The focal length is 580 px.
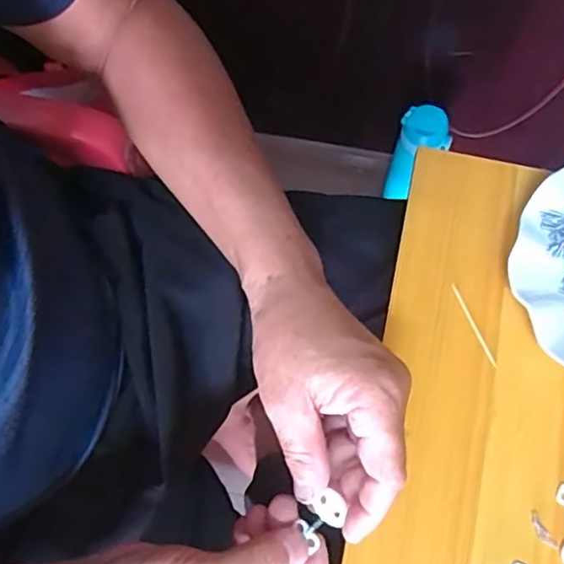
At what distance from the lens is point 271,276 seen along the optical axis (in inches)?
12.39

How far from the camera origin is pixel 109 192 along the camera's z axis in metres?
0.462

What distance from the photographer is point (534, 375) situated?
374 mm

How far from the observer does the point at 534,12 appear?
2.229 feet

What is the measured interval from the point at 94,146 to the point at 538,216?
0.338 meters

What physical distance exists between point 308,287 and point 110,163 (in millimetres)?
253

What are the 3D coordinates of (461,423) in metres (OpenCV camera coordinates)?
(0.115, 0.091, 0.366)

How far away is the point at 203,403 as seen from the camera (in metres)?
0.462

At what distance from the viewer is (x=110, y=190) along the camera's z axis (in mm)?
465

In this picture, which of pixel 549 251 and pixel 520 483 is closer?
pixel 520 483

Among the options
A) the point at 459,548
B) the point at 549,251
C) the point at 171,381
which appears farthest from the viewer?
the point at 171,381

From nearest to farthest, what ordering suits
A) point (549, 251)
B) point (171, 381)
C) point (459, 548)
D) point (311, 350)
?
1. point (311, 350)
2. point (459, 548)
3. point (549, 251)
4. point (171, 381)

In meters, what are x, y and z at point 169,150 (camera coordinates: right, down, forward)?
(-0.070, -0.081, 0.366)

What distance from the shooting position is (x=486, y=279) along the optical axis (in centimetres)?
38.9

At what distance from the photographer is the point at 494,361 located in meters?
0.378

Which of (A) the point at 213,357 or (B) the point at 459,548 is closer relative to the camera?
(B) the point at 459,548

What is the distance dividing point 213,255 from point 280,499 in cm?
20.5

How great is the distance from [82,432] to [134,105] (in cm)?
22.3

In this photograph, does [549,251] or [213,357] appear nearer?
[549,251]

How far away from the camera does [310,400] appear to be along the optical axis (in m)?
0.297

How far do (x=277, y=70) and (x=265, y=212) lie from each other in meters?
0.688

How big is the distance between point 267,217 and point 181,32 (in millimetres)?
141

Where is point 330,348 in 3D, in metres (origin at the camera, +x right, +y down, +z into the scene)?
(0.024, 0.034, 0.292)
